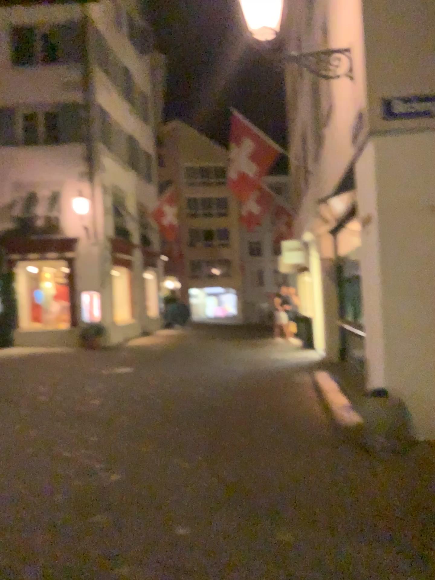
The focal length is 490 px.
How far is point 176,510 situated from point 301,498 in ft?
2.93

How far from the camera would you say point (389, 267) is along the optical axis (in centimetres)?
475

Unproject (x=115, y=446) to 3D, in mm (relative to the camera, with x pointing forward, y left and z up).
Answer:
(4773, 982, -1581)

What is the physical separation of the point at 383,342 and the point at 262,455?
1.59 meters

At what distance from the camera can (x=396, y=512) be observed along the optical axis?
130 inches

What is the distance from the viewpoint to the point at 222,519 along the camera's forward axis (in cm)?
327

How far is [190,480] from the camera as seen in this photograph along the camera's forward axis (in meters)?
3.92

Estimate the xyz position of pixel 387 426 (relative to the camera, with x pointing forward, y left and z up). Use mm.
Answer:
(4547, -1583, -1317)

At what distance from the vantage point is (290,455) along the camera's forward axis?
4359mm

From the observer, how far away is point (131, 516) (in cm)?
334

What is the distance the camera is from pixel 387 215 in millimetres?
4836

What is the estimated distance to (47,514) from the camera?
341 centimetres

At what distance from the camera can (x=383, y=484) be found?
370 centimetres

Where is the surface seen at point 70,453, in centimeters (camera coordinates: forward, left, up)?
(462, 138, -159)
